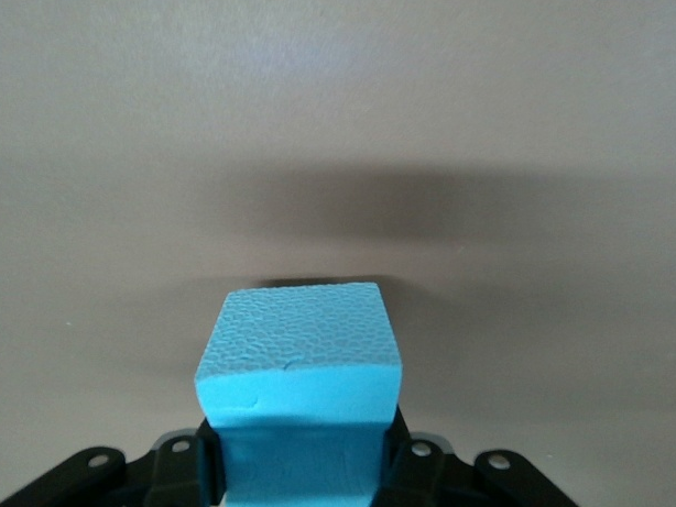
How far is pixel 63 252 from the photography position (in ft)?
0.656

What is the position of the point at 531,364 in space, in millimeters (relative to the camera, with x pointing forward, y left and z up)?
(214, -98, -56)

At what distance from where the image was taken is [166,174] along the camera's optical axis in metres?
0.187

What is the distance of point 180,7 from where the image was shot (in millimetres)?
167

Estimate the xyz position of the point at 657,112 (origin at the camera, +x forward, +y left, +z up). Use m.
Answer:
(0.175, -0.133, 0.059)

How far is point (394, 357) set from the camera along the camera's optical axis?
123 mm

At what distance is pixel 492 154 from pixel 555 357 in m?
0.109

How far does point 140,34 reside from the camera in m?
0.170

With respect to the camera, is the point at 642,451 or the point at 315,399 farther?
the point at 642,451

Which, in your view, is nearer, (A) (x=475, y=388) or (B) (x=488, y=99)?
(B) (x=488, y=99)

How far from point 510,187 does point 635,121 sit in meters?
0.057

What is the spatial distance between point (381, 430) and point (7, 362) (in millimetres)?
207

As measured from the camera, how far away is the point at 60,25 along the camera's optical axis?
169 millimetres

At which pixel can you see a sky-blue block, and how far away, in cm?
(302, 370), 11.9 cm

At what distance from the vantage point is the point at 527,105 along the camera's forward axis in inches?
6.91

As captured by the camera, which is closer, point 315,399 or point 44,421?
point 315,399

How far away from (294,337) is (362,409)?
3.1cm

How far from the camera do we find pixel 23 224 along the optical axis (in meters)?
0.196
